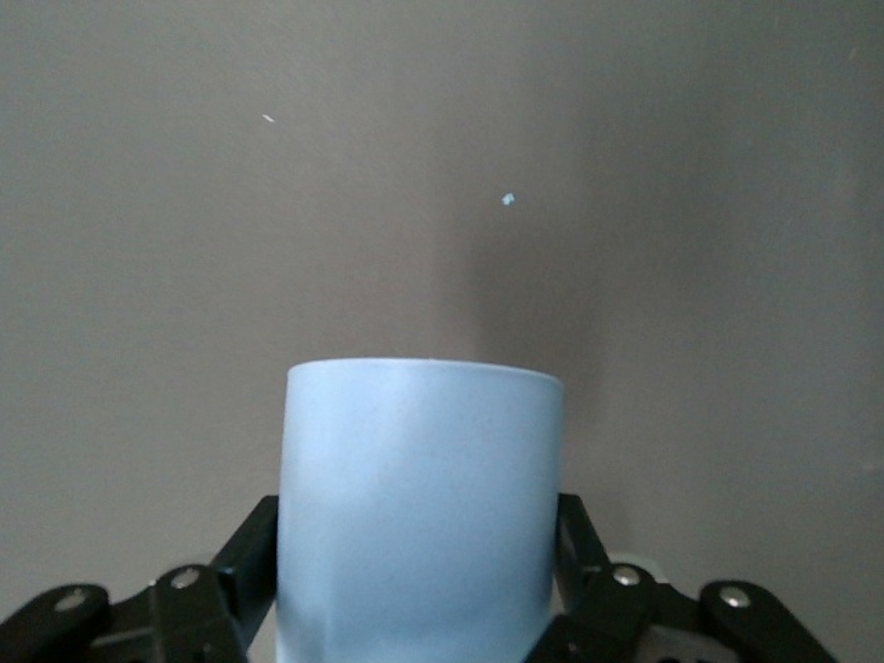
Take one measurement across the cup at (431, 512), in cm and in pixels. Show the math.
Physical span ≈ 6.6 cm
Endpoints: (279, 508), (555, 517)
Apparent span = √((555 − 279)² + (517 − 508)²) = 276 px
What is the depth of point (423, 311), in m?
0.310
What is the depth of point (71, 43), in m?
0.318
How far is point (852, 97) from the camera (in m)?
0.309
